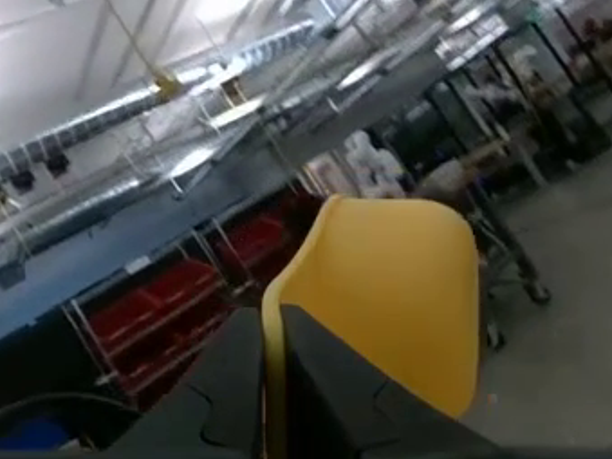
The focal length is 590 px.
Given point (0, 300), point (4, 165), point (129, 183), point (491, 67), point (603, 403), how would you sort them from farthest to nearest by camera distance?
1. point (491, 67)
2. point (129, 183)
3. point (0, 300)
4. point (4, 165)
5. point (603, 403)

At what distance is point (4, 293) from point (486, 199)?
3599 millimetres

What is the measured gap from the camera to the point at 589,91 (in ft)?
17.205

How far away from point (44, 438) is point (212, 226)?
8.549 feet

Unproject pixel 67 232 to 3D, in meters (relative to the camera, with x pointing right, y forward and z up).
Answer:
(-1.991, 4.626, -0.023)

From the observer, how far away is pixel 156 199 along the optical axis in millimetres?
5093

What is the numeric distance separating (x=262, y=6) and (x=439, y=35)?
5.243 ft

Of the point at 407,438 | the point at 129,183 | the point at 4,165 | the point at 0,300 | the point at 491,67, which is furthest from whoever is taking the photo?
the point at 491,67

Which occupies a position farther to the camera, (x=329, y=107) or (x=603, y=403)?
(x=329, y=107)

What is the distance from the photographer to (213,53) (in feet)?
16.231

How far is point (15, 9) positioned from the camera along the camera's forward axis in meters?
3.012

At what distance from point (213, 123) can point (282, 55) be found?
0.848 meters

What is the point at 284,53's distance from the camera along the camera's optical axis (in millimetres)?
5196

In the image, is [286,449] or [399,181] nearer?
[286,449]

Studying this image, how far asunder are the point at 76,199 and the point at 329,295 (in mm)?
4855

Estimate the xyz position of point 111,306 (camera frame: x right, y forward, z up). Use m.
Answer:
(-1.538, 4.420, -0.607)

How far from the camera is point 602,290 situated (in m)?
3.612

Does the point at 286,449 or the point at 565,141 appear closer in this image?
the point at 286,449

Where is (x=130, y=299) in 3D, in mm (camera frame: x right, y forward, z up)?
(-1395, 4487, -555)

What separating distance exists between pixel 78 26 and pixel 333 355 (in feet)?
12.984

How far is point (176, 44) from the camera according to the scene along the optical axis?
14.971 feet

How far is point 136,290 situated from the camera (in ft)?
14.935

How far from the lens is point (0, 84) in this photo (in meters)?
3.469
